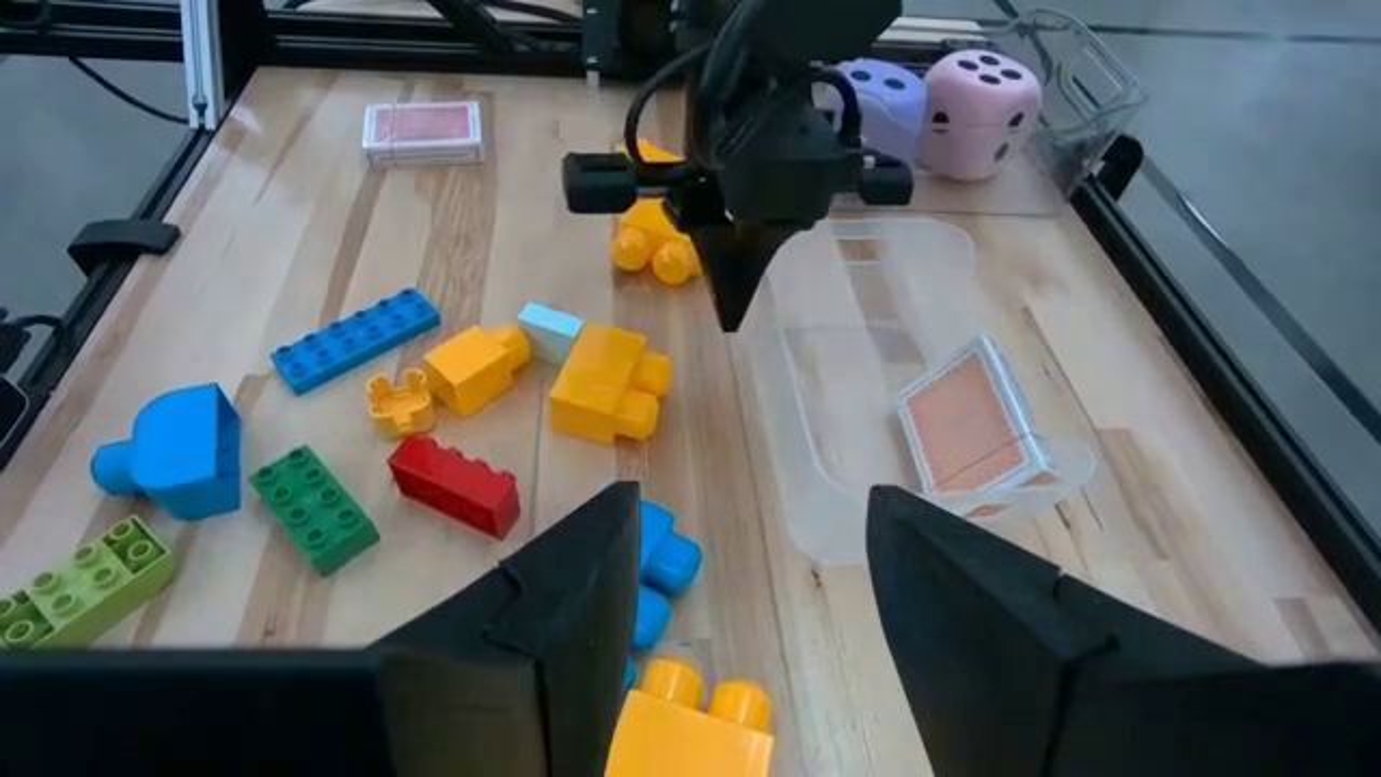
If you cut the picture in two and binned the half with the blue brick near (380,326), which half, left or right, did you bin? left
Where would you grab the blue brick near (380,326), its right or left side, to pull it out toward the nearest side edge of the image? left
